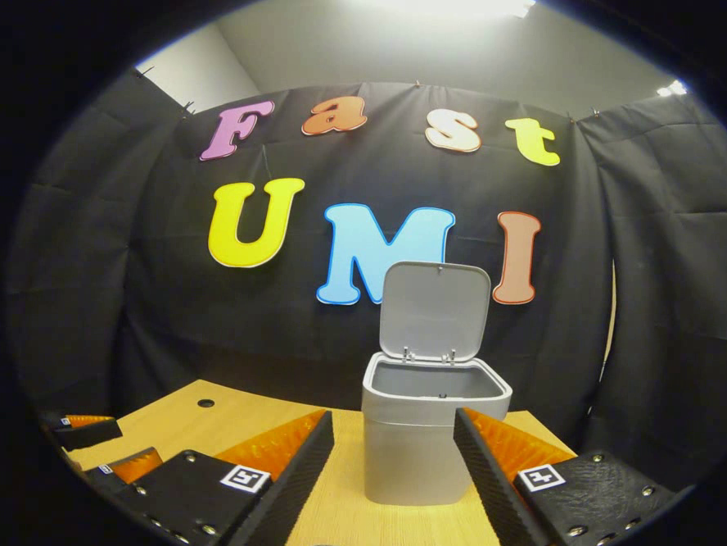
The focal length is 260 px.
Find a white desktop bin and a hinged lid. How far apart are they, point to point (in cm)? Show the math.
White desktop bin: at (426, 379), depth ≈ 45.6 cm
Hinged lid: at (437, 293), depth ≈ 42.9 cm
Difference across the image ≈ 17.8 cm
Depth difference = 45.6 − 42.9 = 2.7 cm
Total distance = √(difference across the image² + depth difference²) = √(17.8² + 2.7²) = 18.0 cm
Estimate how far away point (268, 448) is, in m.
0.090
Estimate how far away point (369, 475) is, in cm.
29.8
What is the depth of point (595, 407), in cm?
58.5
